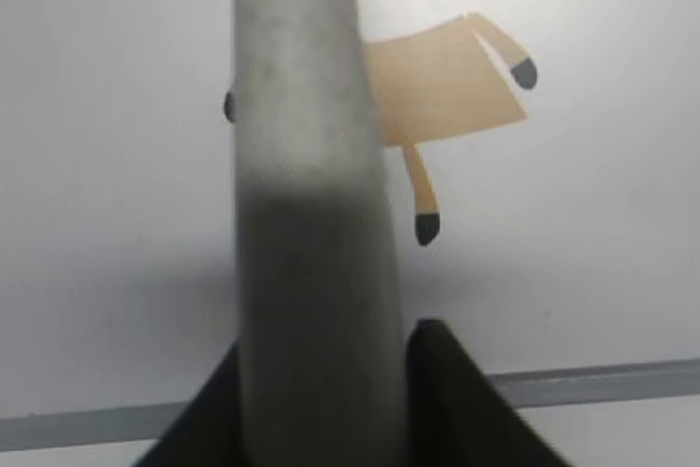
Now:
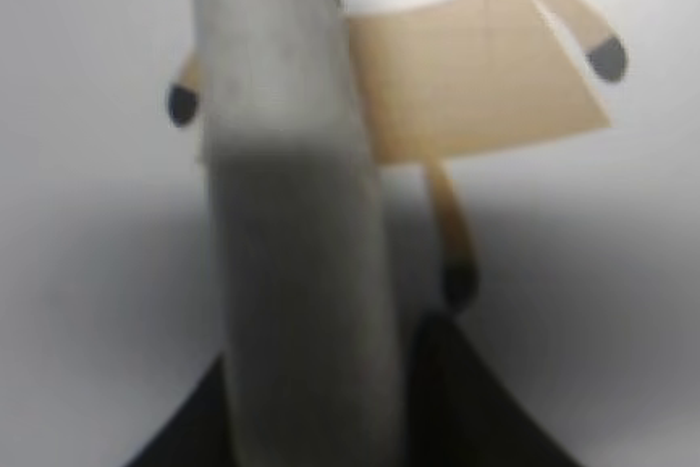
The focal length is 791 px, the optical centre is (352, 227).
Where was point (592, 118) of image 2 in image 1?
[515, 113]
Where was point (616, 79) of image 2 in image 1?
[531, 86]
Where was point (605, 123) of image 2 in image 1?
[524, 116]
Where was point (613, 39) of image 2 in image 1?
[528, 60]
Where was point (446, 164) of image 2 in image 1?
[418, 145]
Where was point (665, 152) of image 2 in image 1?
[563, 136]
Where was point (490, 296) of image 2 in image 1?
[448, 236]
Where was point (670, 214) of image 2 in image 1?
[567, 178]
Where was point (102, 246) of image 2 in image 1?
[172, 205]
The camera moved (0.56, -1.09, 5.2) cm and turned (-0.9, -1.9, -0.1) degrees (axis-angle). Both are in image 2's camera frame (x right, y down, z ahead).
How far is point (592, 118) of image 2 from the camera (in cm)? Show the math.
Match in image 1: (515, 113)
Lens distortion: small
With the camera's turn undone = (515, 113) rotated by (0.9, 1.9, 0.1) degrees = (543, 100)
Shift in x = 543 - 592 = -49 px
Pixels from centre = 543 - 352 = 191 px
Depth = (focal length · move right - pixels from centre · move ahead) / shift = (791 · 0.56 - 191 · 5.2) / (-49) = (442.96 - 993.2) / (-49) = -550.24 / (-49) = 11.2 cm
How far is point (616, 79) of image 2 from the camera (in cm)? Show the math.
Match in image 1: (531, 86)
Lens distortion: small
With the camera's turn undone = (531, 86) rotated by (0.9, 1.9, 0.1) degrees = (560, 72)
Shift in x = 560 - 616 = -56 px
Pixels from centre = 560 - 352 = 208 px
Depth = (focal length · move right - pixels from centre · move ahead) / shift = (791 · 0.56 - 208 · 5.2) / (-56) = (442.96 - 1081.6) / (-56) = -638.64 / (-56) = 11.4 cm
